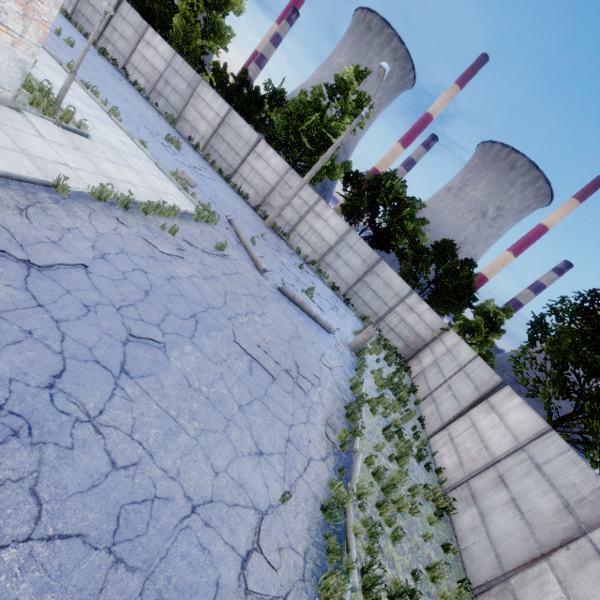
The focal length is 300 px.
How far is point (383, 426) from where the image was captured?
9977 millimetres

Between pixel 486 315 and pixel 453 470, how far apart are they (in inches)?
512

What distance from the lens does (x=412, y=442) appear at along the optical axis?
1007 centimetres

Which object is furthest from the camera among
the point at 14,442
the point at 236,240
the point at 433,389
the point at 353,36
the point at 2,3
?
the point at 353,36

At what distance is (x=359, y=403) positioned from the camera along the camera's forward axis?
9.41 meters

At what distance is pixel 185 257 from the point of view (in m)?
8.28

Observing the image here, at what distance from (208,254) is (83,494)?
753 centimetres

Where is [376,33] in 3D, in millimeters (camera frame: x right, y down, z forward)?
(19102, -66680, 75000)

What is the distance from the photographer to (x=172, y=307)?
6.37 metres

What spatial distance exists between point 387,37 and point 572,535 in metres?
99.4

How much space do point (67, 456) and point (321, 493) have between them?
4.19 meters

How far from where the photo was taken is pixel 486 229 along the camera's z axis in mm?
78125

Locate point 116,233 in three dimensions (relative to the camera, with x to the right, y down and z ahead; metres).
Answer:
(-4.17, -1.51, 6.83)

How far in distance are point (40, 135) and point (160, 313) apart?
6.02 m

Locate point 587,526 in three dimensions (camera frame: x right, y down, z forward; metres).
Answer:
(5.83, 4.59, 6.08)

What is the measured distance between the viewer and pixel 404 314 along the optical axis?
2008 cm

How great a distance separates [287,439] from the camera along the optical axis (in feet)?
19.6

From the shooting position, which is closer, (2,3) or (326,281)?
(2,3)

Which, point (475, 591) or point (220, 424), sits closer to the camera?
point (220, 424)

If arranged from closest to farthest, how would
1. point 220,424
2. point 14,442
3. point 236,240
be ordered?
point 14,442 → point 220,424 → point 236,240

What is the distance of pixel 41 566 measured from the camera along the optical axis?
8.32ft

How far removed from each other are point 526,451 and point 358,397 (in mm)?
4778

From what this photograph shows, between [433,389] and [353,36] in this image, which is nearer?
[433,389]
